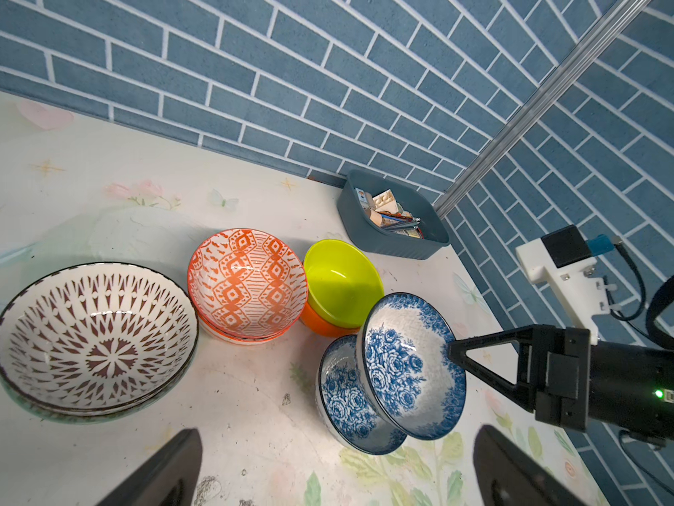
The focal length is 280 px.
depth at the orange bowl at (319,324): 33.0 cm.
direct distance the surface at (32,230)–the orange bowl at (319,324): 30.3 cm.
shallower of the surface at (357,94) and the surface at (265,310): The surface at (265,310).
